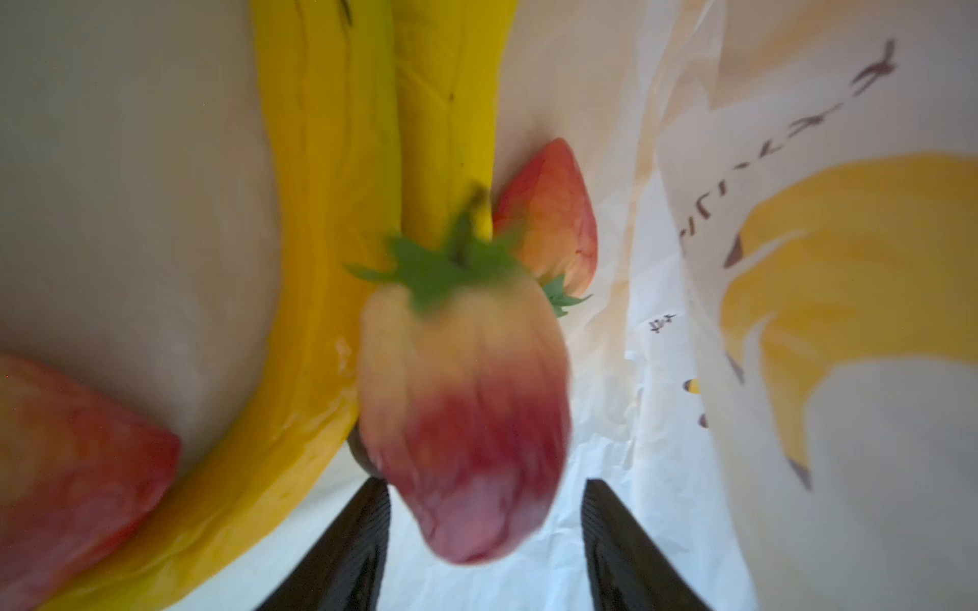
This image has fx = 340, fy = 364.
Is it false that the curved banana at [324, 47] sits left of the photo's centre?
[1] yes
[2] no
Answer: 2
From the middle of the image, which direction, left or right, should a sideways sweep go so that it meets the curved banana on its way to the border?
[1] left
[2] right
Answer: 1
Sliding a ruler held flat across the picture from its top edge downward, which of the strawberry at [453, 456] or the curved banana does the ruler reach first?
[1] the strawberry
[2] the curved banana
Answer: 2
